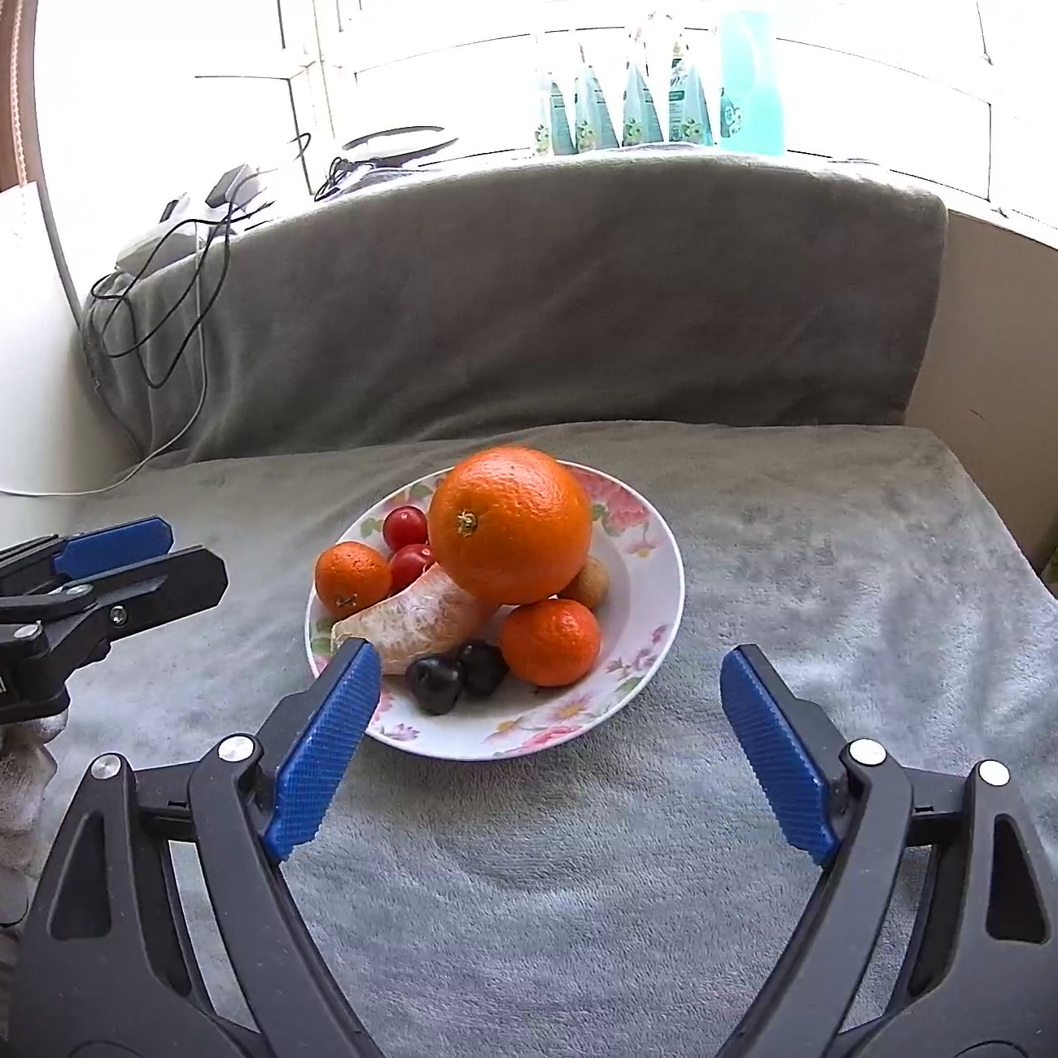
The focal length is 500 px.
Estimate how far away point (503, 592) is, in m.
0.189
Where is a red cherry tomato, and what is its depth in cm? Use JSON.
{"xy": [405, 523], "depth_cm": 25.7}
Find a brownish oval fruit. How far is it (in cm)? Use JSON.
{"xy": [591, 585], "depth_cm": 22.7}
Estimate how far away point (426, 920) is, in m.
0.135
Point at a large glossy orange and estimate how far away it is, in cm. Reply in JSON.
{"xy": [509, 526], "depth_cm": 17.5}
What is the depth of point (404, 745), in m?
0.166
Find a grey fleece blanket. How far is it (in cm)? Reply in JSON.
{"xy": [605, 894], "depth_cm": 14.0}
